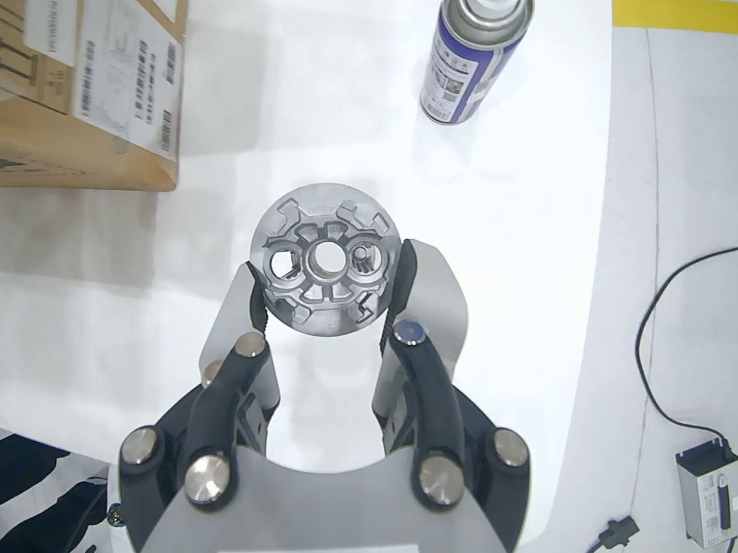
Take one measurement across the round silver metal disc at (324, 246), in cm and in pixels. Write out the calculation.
Real size ≈ 5.5 cm
Endpoints: (308, 333), (337, 184)
Size in the image = √((337 − 308)² + (333 − 184)²) = 152 px
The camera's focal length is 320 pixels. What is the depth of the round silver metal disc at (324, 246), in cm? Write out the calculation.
Depth = focal length × real size / size in the image = 320 × 5.5 / 152 = 11.6 cm
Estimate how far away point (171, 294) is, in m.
0.285
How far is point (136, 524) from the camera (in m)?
0.059
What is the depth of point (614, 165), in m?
0.745
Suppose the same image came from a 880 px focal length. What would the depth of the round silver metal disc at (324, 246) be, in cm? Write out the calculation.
Depth = focal length × real size / size in the image = 880 × 5.5 / 152 = 31.8 cm
